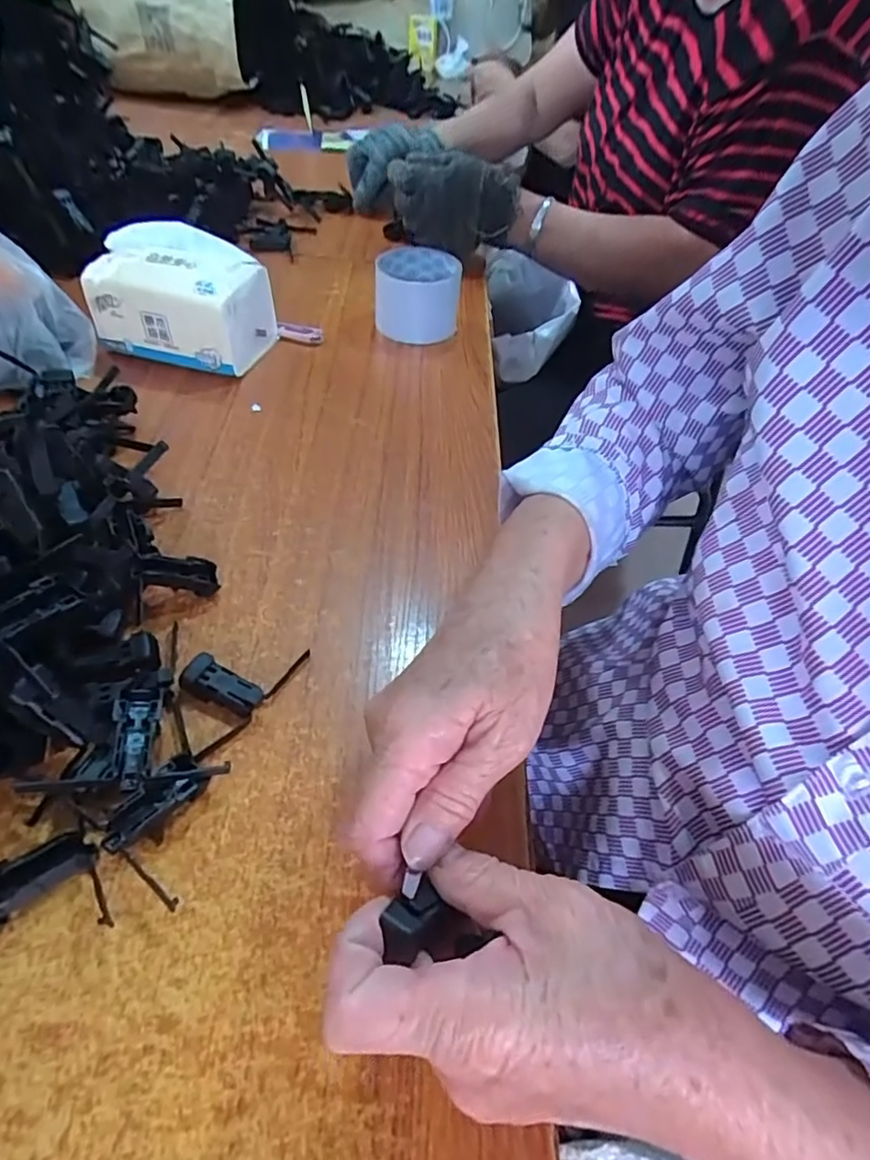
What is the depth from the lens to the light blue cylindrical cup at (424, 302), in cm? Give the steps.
Edge pixels: (418, 246), (418, 346)
Real size across the view ~ 10.3 cm
Size in pixels = 346 - 246 = 100 px
Focal length ~ 590 px
Depth = focal length * real size / size in pixels = 590 * 10.3 / 100 = 60.8 cm
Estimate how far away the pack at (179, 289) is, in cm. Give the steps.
Edge pixels: (84, 298), (273, 298)
Real size across the view ~ 17.1 cm
Size in pixels = 273 - 84 = 189 px
Depth = focal length * real size / size in pixels = 590 * 17.1 / 189 = 53.4 cm
